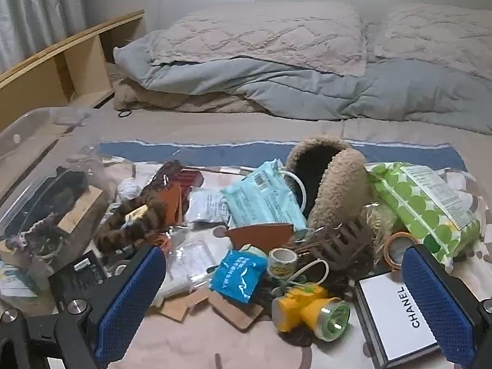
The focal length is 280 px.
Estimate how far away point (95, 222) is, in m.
0.440
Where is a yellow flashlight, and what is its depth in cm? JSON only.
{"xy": [310, 313], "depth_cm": 27.1}
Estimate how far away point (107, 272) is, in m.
0.338
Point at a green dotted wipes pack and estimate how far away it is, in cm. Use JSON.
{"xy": [424, 208], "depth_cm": 32.4}
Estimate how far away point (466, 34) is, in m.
0.655
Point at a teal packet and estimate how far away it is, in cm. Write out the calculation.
Location: (260, 199)
Opposite edges: (230, 216), (293, 192)
Span in pixels = sqrt((293 - 230)^2 + (216 - 192)^2) = 67 px
Physical span ≈ 10.2 cm
Distance from the camera = focal length * physical span / span in pixels = 280 * 10.2 / 67 = 42.6 cm
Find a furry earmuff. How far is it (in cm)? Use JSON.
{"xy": [328, 180], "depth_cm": 33.2}
